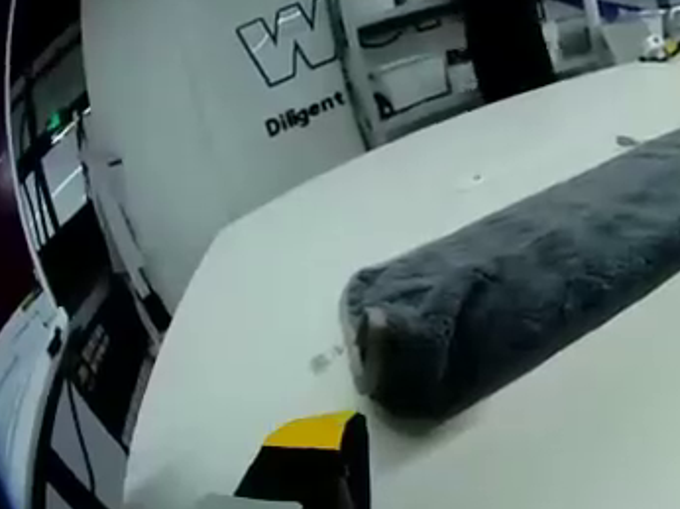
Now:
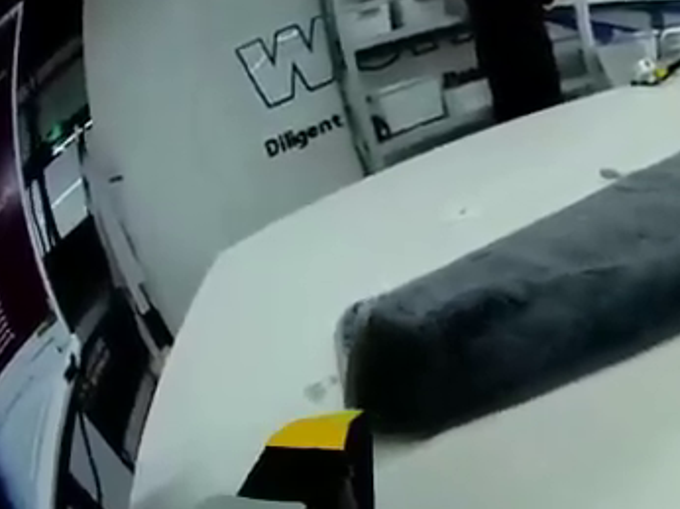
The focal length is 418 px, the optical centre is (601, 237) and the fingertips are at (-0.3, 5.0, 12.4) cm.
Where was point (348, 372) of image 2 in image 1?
[354, 342]
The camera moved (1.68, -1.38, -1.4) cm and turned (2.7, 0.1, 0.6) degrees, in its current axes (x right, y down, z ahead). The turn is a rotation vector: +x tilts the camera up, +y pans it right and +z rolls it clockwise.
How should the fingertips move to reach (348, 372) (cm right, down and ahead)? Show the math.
In image 1: (354, 342)
Lens distortion: too large to triangulate
Estimated depth ≈ 18.6 cm
Right of the camera ≈ -13.6 cm
Down from the camera ≈ 7.3 cm
From the fingertips = (right, down, depth) - fingertips = (-13.6, 7.3, 18.6) - (-0.3, 5.0, 12.4) = (-13.3, 2.3, 6.2) cm
If I closed now, would that point be between the fingertips? no
